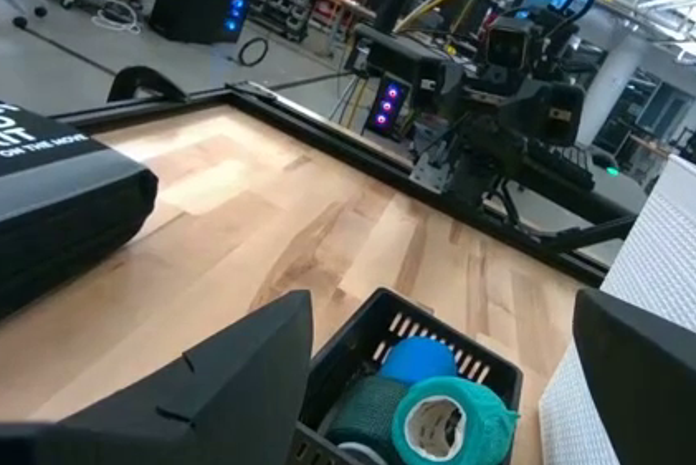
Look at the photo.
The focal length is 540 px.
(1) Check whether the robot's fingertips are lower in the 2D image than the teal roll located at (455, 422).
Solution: no
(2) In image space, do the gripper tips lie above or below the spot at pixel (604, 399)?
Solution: above
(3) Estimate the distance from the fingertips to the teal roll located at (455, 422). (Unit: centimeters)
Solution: 17.4 cm
